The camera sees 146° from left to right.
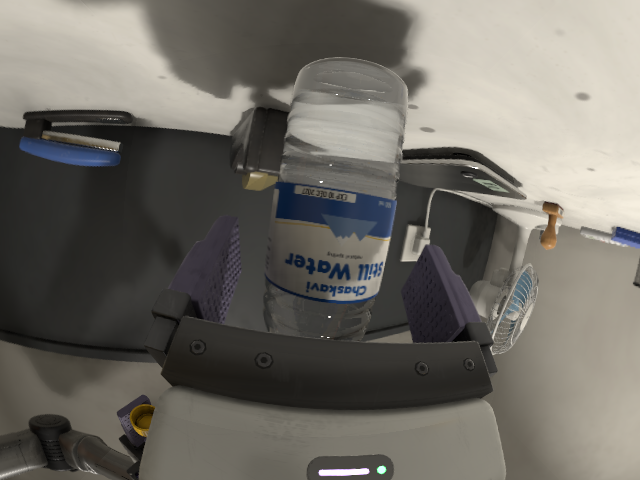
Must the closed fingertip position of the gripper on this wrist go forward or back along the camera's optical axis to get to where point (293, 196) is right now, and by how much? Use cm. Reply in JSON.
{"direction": "back", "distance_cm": 2.4}

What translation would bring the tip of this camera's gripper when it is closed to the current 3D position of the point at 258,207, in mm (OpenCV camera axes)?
(-100, -60, 248)

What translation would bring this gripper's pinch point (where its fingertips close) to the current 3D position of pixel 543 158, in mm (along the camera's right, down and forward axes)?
(173, -75, 5)

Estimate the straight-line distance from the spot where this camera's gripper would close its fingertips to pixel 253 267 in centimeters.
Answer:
29.2

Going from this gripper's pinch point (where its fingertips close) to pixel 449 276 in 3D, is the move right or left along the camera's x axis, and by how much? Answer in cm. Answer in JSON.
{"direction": "right", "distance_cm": 5.4}

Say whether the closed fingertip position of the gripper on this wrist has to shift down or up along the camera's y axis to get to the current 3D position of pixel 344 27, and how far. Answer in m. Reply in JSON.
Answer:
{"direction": "up", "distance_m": 0.089}

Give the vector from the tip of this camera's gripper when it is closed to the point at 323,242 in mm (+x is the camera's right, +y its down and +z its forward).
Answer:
(-4, -9, -27)

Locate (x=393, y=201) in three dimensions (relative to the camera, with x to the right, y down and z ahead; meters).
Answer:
(0.035, -0.018, 0.114)

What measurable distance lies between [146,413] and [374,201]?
10.25 inches

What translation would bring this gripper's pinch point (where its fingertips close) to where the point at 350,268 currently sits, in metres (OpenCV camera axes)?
(0.008, 0.002, -0.024)

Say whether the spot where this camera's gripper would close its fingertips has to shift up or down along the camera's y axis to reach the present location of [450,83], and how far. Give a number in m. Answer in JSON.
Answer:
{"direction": "up", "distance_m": 0.085}

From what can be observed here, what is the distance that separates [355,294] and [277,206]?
54 millimetres

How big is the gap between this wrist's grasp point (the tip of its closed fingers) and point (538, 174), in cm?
23.4

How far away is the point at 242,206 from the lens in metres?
0.367

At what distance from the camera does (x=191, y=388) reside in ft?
0.160

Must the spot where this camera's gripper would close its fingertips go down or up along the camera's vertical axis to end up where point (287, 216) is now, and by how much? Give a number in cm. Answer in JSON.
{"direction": "up", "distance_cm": 2.0}

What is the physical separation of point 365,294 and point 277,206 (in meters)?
0.059

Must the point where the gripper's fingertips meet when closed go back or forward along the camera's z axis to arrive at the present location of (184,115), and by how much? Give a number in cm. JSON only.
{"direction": "forward", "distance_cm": 8.1}

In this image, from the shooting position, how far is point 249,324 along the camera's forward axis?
0.417 meters

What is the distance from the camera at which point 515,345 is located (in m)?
0.642
